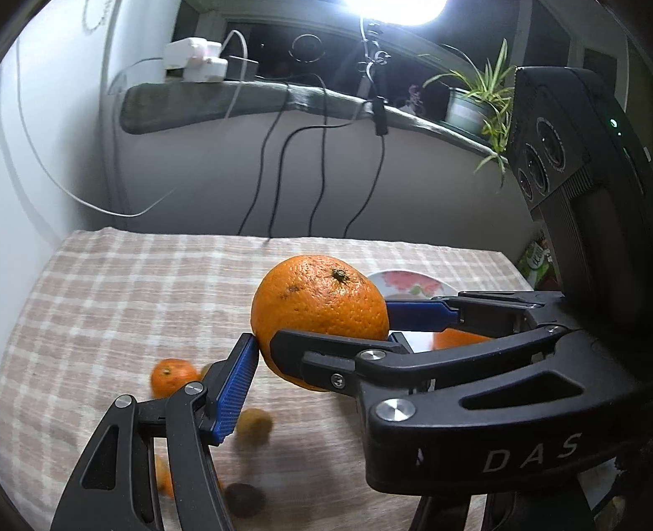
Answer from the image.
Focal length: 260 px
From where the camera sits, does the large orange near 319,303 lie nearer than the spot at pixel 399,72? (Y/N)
Y.
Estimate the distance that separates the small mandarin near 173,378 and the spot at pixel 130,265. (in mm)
175 mm.
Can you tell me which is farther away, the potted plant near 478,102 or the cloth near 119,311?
The potted plant.
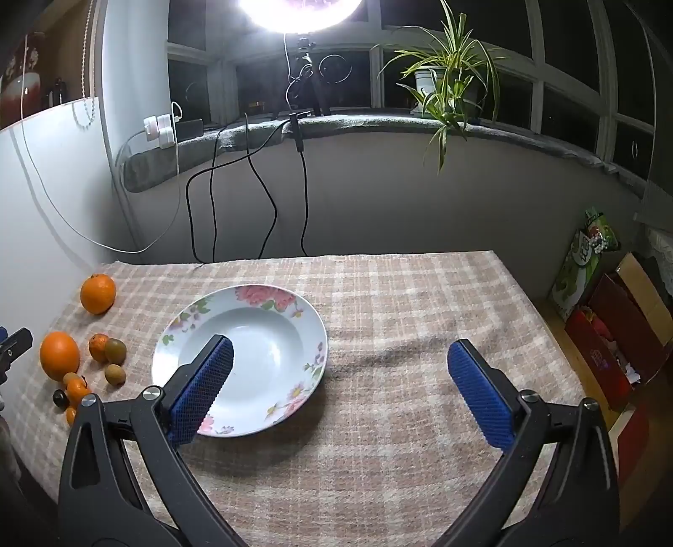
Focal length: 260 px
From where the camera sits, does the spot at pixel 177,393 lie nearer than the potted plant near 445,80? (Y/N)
Y.
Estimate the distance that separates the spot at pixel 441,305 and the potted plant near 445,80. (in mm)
326 mm.
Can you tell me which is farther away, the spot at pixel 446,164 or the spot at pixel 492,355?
The spot at pixel 446,164.
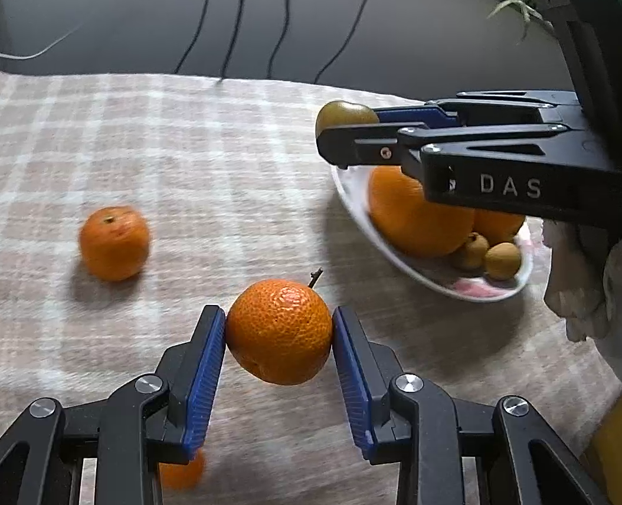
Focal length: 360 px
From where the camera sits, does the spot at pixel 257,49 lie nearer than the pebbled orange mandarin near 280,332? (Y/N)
N.
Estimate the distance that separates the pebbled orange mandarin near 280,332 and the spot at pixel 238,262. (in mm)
102 mm.
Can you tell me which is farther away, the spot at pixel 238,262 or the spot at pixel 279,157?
The spot at pixel 279,157.
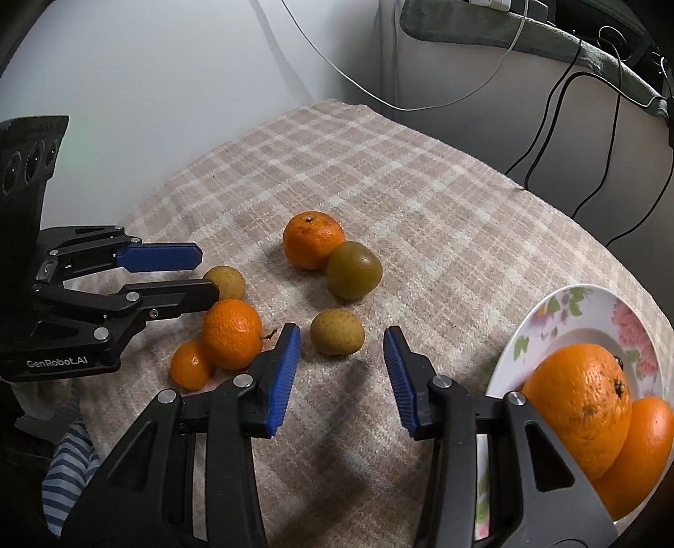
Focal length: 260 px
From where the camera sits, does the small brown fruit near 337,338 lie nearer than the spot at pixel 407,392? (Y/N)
N.
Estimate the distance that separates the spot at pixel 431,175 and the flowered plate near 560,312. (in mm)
164 mm.
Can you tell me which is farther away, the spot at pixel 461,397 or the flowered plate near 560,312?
The flowered plate near 560,312.
